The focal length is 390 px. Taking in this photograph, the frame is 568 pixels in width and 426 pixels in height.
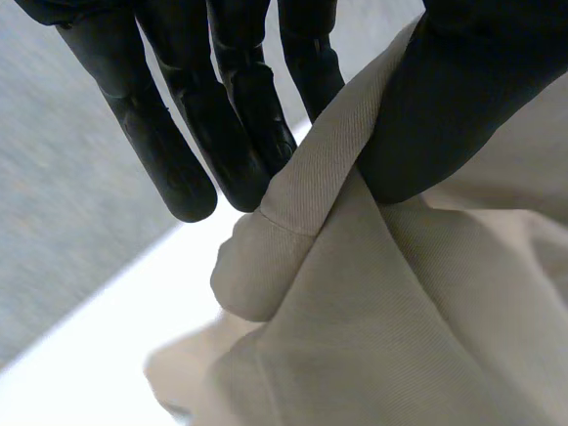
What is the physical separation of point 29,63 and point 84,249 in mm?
280

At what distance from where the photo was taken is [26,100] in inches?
21.34

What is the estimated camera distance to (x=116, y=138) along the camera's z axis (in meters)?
0.606

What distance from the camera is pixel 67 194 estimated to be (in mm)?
589

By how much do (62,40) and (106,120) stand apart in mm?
120

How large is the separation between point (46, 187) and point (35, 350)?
0.253 m

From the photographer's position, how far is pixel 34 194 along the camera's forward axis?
1.867ft

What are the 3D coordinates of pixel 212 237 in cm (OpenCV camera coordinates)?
(-11.0, 3.9, 60.0)

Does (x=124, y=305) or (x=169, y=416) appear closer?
(x=169, y=416)

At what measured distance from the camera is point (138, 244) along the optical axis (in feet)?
2.142

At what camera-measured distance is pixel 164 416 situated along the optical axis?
404 mm

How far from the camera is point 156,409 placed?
16.30 inches

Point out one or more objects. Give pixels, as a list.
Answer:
- tan cloth [371,299]

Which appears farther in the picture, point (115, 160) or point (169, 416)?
point (115, 160)

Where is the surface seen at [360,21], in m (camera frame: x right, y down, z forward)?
(0.155, -0.390, 0.773)

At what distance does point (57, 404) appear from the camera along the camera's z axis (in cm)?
48.8

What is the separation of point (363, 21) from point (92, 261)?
0.682 metres
